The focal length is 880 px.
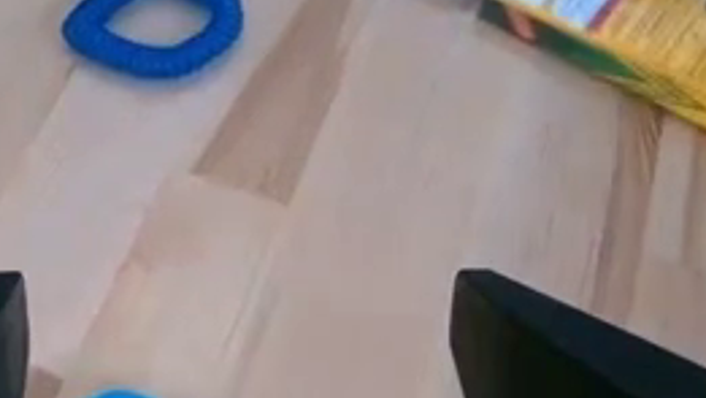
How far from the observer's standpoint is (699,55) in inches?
10.85

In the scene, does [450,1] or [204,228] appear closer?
[204,228]

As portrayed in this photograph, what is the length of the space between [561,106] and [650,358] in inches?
7.92

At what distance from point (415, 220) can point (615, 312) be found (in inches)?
2.21

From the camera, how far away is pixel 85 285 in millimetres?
239

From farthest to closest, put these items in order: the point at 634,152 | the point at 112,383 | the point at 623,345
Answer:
the point at 634,152 > the point at 112,383 > the point at 623,345

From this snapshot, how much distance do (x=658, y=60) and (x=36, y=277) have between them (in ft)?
0.62

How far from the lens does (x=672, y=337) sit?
24.8 cm

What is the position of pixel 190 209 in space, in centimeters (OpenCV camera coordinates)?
(-4.8, 0.3, 25.3)

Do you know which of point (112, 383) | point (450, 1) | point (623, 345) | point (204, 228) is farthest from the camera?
point (450, 1)

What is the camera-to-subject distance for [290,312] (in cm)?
24.1

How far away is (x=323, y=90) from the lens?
0.911 feet

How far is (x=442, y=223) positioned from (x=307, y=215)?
38mm

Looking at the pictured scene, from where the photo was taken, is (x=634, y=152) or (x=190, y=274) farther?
(x=634, y=152)

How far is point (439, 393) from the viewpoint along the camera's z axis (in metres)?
0.23

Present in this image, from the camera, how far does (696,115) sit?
27.7 cm

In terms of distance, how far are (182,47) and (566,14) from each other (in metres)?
0.12

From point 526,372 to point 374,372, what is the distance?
0.14m

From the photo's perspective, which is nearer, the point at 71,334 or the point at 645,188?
the point at 71,334

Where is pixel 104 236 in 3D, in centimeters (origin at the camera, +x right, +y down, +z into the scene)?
(-7.2, 1.1, 24.7)

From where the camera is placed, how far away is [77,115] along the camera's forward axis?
266 mm

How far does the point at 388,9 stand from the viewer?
0.970 feet

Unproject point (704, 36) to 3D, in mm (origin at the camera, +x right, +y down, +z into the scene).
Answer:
(100, -48, 279)
